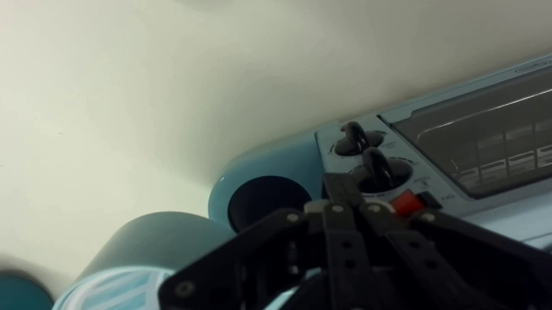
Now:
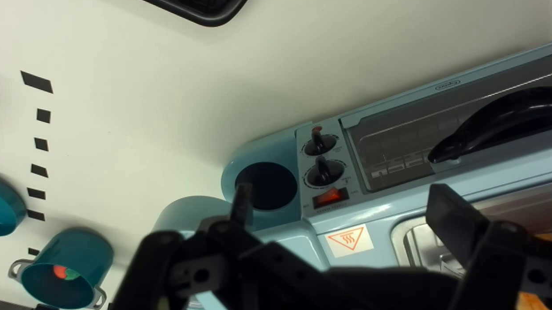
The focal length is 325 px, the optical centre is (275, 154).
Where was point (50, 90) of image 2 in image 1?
out of view
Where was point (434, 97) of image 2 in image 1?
[514, 82]
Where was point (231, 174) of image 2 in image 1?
[224, 192]
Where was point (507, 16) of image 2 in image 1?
out of view
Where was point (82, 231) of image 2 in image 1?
[15, 276]
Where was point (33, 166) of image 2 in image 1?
out of view
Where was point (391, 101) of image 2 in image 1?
[448, 91]
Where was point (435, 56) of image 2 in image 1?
[501, 38]
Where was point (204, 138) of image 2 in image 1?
[189, 146]
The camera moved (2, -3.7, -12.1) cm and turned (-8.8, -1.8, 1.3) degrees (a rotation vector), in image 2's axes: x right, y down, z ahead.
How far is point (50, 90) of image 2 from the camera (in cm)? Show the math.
Match in image 1: out of view, so can't triangulate
Estimated depth ~ 42.7 cm
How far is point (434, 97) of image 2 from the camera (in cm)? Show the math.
Match in image 1: (514, 82)
Lens distortion: small
Without the rotation = (514, 82) rotated by (8.8, 1.8, -1.3) degrees = (540, 19)
Parallax in x = 540 - 434 = 106 px
Pixels from centre = 540 - 275 = 265 px
Depth = (focal length * move right - pixels from centre * move ahead) / parallax = (325 * 2 - 265 * (-12.1)) / 106 = (650 - (-3206.5)) / 106 = 3856.5 / 106 = 36.4 cm
